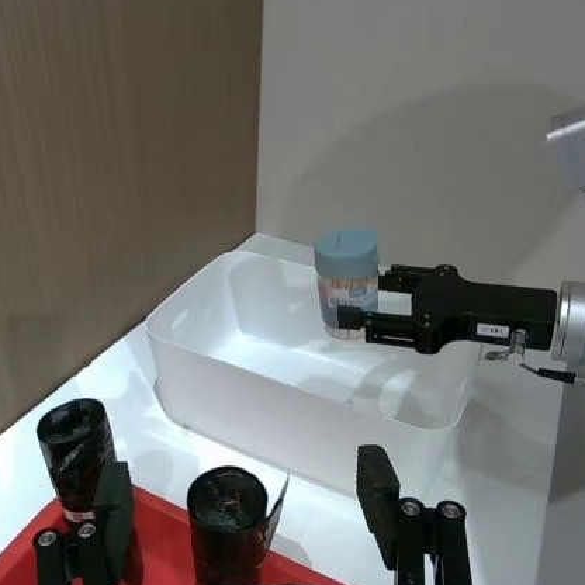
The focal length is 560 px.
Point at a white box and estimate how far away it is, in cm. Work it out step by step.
Position in the image: (255, 376)
Endpoints: (157, 308), (452, 432)
Span in pixels = √((452 − 157)² + (432 − 308)²) = 320 px
True span ≈ 29.4 cm
Depth = focal length × true span ÷ span in pixels = 560 × 29.4 ÷ 320 = 51.5 cm
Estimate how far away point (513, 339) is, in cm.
38.6
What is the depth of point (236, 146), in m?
0.839
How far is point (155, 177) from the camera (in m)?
0.687
